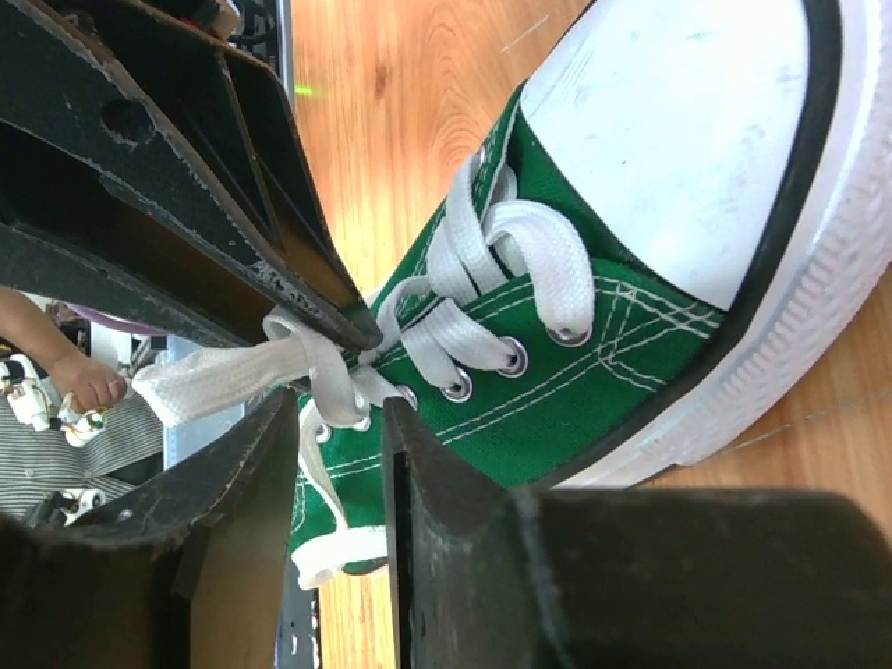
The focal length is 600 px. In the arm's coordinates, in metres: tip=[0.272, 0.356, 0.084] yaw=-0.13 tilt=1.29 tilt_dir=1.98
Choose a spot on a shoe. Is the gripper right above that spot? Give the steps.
Shoe: pixel (644, 264)
Spot straight below the gripper: (365, 403)
Error right in the image ≈ 0.065 m
Error up in the image ≈ 0.026 m
Image right, in the arm's axes = (cos(yaw), sin(yaw)) = (cos(-0.13), sin(-0.13)) = (0.992, -0.130)
Image up, in the arm's axes = (-sin(yaw), cos(yaw)) = (0.130, 0.992)
Move = error right × image right + error up × image up = 0.065 × (0.992, -0.130) + 0.026 × (0.130, 0.992) = (0.068, 0.017) m
Target = tip + move = (0.272, 0.356) + (0.068, 0.017) = (0.340, 0.373) m
Length of the move = √(0.068² + 0.017²) = 0.070 m
Lined up (within 0.02 m)? 0.070 ≥ 0.02, so no
